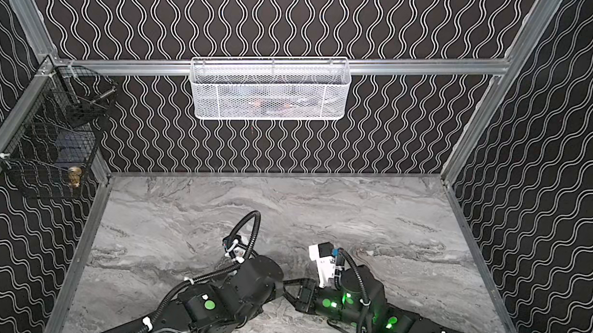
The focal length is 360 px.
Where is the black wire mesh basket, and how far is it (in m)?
(51, 152), 0.948 m
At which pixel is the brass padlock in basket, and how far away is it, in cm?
(74, 172), 82.0 cm
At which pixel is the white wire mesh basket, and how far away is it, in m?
(300, 92), 0.962 m
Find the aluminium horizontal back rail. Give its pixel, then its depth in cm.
(61, 67), 92.6 cm
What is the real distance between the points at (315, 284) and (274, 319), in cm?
27.2
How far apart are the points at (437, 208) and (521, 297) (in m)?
0.339
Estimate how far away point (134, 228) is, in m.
1.084
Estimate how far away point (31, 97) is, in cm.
83.6
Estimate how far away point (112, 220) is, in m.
1.108
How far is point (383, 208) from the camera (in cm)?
114.1
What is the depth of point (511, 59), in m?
0.919
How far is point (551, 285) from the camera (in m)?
0.811
